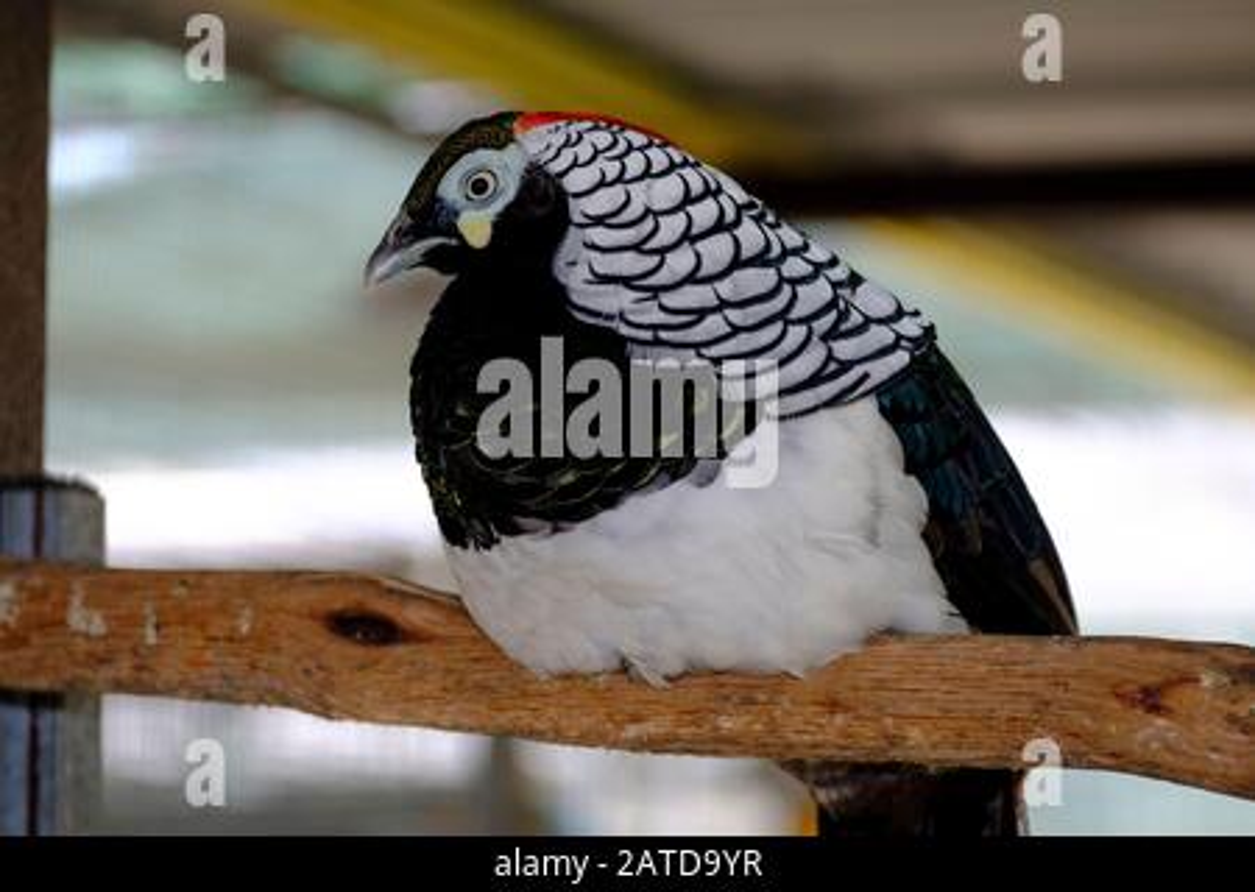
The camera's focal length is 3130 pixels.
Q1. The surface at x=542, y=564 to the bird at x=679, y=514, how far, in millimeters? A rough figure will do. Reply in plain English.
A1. About 48 mm.

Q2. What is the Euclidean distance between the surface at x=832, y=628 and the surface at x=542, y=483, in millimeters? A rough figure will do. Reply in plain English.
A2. About 112 mm, straight-line.

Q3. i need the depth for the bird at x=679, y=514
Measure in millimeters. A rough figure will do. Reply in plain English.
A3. About 1016 mm.

